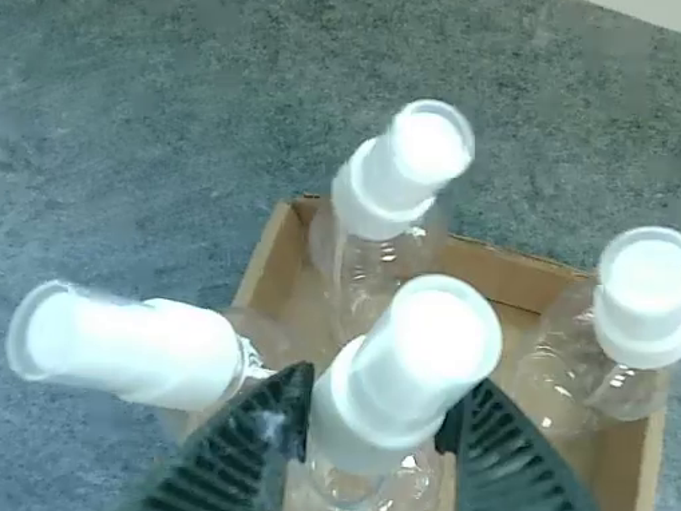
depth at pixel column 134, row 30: 31.9 cm.
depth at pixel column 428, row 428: 10.4 cm.
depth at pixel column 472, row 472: 9.0 cm.
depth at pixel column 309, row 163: 28.6 cm.
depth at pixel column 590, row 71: 30.1 cm.
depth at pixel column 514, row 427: 9.7 cm.
